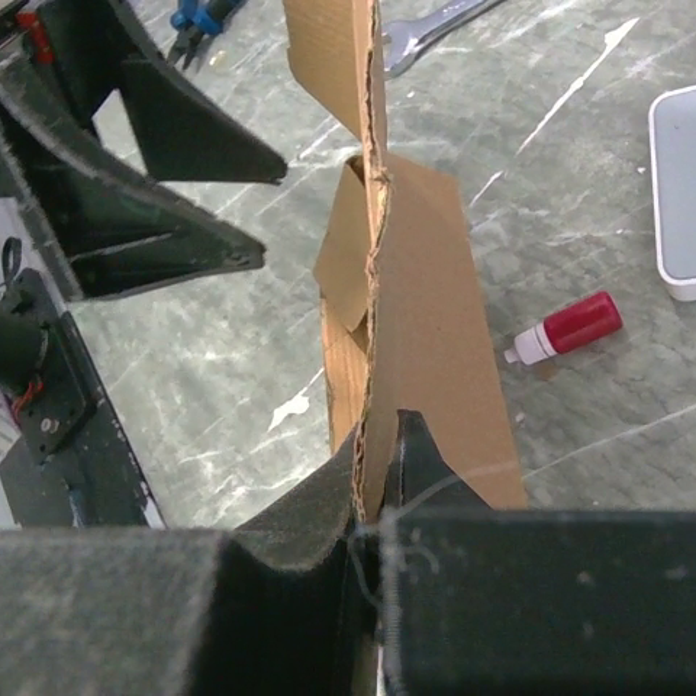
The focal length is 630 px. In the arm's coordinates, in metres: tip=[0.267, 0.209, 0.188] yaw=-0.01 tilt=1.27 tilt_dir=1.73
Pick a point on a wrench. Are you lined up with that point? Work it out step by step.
Wrench: at (411, 35)
Spot straight below the gripper: (589, 501)
Gap right in the picture: about -0.091 m
Gap up in the picture: about 0.318 m
Picture right, in the arm's axes = (cos(yaw), sin(yaw)) = (cos(-0.01), sin(-0.01)) = (1.000, -0.010)
Picture up, in the arm's axes = (-sin(yaw), cos(yaw)) = (0.010, 1.000)
Move = gap right * picture right + gap up * picture up = -0.091 * (1.000, -0.010) + 0.318 * (0.010, 1.000) = (-0.088, 0.319) m
Target = tip + move = (0.267, 0.209) + (-0.088, 0.319) = (0.179, 0.528) m
Length of the move = sqrt((-0.088)^2 + 0.319^2) = 0.331 m
Lined up (within 0.02 m)? 0.331 >= 0.02, so no
